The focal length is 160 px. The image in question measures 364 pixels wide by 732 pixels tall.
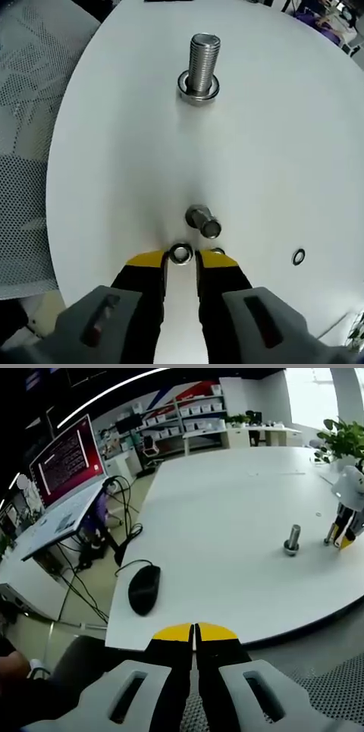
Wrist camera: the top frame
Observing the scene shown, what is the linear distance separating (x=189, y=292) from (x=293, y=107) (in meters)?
0.226

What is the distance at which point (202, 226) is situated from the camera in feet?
0.221

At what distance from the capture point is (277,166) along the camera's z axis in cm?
13.3

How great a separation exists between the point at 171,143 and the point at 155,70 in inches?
3.52

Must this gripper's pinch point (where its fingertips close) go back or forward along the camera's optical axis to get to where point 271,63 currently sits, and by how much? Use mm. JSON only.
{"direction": "forward", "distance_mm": 19}

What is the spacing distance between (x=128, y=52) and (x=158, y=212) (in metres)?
0.196

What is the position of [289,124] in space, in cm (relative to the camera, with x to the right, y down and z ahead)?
(11.9, -6.3, 13.8)

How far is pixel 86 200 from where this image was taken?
127 millimetres

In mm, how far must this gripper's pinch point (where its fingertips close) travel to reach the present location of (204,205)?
38

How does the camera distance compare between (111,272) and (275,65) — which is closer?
(111,272)

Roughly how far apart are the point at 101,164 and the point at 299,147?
0.652ft

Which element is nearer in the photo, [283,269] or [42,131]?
[283,269]

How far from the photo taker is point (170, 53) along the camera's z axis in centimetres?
14.4

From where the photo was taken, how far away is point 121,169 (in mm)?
130

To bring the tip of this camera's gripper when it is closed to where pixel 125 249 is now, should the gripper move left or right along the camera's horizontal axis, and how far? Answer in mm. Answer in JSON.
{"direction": "left", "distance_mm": 54}

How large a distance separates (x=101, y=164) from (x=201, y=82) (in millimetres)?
111

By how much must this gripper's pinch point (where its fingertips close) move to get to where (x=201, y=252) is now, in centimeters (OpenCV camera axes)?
(0.8, -0.7, -2.7)

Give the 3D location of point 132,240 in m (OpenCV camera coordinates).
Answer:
(-0.041, 0.050, 0.125)

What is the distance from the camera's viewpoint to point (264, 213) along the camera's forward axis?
0.128 metres

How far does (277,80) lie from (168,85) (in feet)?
0.445

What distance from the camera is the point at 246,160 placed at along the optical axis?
133 mm

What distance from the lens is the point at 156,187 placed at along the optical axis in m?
0.129

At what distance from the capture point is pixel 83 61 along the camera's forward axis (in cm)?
14.5

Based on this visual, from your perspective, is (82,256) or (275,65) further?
(275,65)

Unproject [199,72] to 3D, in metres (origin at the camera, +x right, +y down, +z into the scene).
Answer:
(0.014, -0.082, 0.099)
